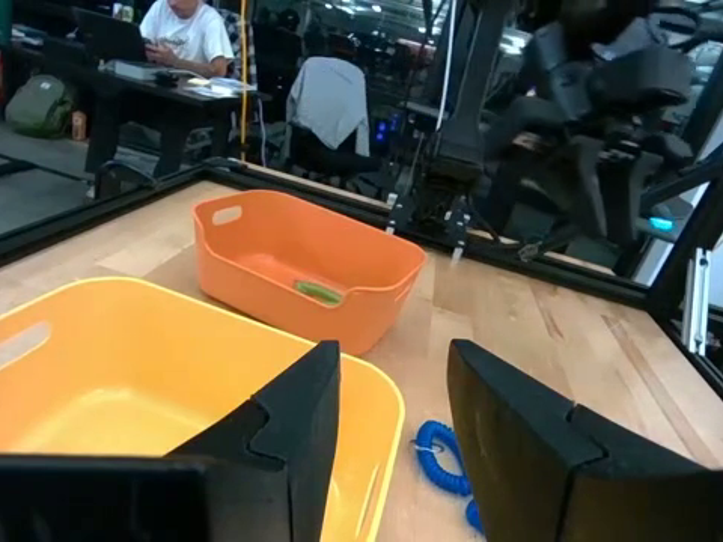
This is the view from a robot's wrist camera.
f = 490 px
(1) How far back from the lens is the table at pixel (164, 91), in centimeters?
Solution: It's 188.5 centimeters away.
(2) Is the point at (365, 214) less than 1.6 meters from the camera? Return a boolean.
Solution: true
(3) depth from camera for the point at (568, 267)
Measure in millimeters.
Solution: It's 787 millimeters away.
